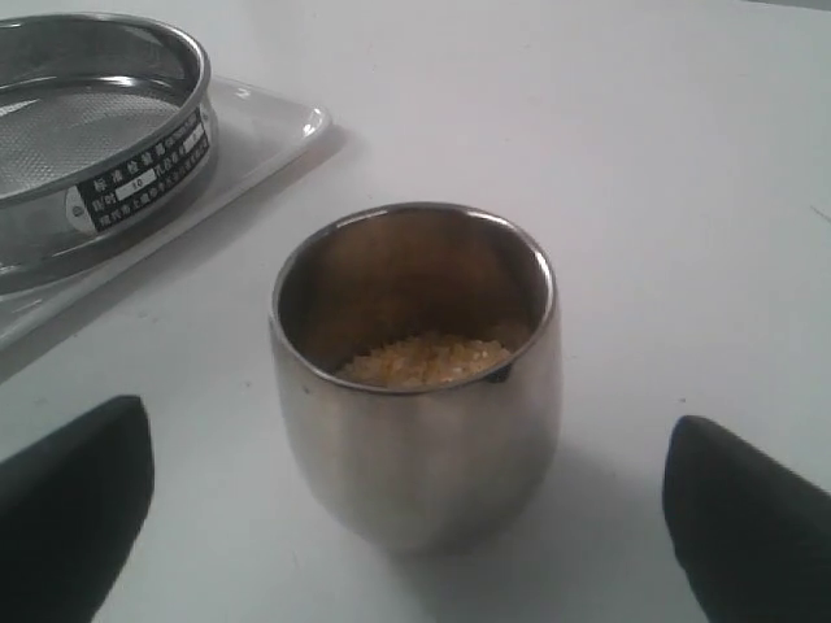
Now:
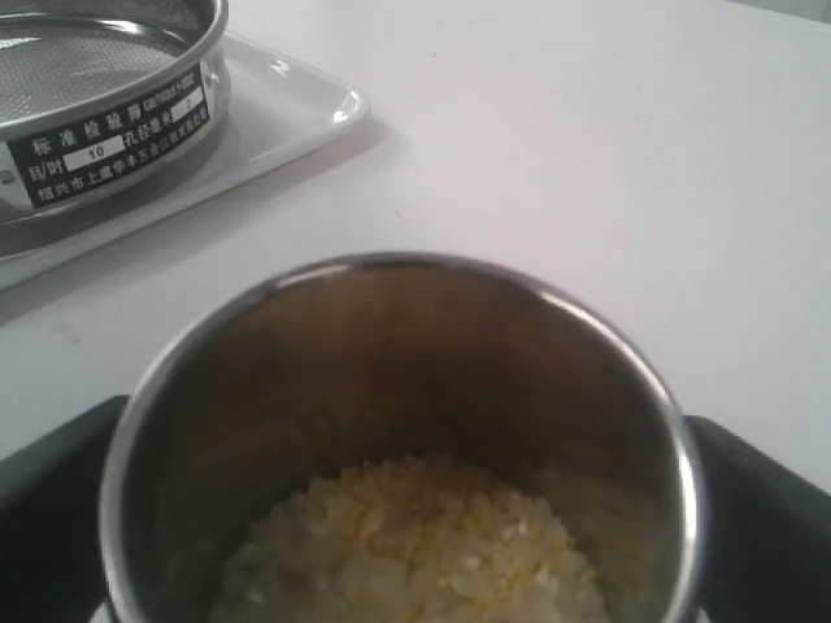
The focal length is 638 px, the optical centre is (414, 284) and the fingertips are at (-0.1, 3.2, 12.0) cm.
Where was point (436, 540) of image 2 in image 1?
[436, 366]
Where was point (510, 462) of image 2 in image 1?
[474, 324]
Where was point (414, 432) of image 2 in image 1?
[411, 324]
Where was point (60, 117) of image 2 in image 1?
[111, 161]
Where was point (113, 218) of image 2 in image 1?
[152, 234]
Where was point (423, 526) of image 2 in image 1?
[427, 362]
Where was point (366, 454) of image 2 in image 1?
[384, 340]
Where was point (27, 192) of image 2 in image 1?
[92, 221]
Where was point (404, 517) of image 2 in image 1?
[415, 360]
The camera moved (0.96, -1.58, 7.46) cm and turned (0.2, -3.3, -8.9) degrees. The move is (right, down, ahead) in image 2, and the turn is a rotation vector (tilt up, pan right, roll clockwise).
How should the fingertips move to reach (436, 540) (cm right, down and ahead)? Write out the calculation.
Same point in image 1: (436, 366)
Lens distortion: small
With the camera's turn undone = (436, 366) rotated by (-0.2, 3.3, 8.9) degrees = (460, 374)
Disparity in y = 374 - 540 = -166 px
Pixels from centre = 374 - 284 = 90 px
Depth = (focal length × move down - pixels from centre × move ahead) / disparity = (638 × (-1.58) - 90 × 7.46) / (-166) = (-1008.04 - 671.4) / (-166) = -1679.44 / (-166) = 10.1 cm
Right of the camera = (x - centre x) × depth / focal length = (436 - 414) × 10.1 / 638 = 0.3 cm
Down from the camera = (y - centre y) × depth / focal length = (540 - 284) × 10.1 / 638 = 4.1 cm
Offset = (right, down, depth) - fingertips = (0.3, 4.1, 10.1) - (-0.1, 3.2, 12.0) = (0.4, 0.9, -1.9) cm
Is that point where the fingertips would close? yes
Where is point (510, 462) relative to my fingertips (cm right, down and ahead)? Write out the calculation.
Same point in image 1: (474, 324)
Lens distortion: small
With the camera's turn undone = (474, 324) rotated by (-0.2, 3.3, 8.9) degrees = (504, 338)
Disparity in y = 338 - 462 = -124 px
Pixels from centre = 338 - 284 = 54 px
Depth = (focal length × move down - pixels from centre × move ahead) / disparity = (638 × (-1.58) - 54 × 7.46) / (-124) = (-1008.04 - 402.84) / (-124) = -1410.88 / (-124) = 11.4 cm
Right of the camera = (x - centre x) × depth / focal length = (510 - 414) × 11.4 / 638 = 1.7 cm
Down from the camera = (y - centre y) × depth / focal length = (462 - 284) × 11.4 / 638 = 3.2 cm
Offset = (right, down, depth) - fingertips = (1.7, 3.2, 11.4) - (-0.1, 3.2, 12.0) = (1.8, 0.0, -0.6) cm
Is that point where the fingertips would close? yes
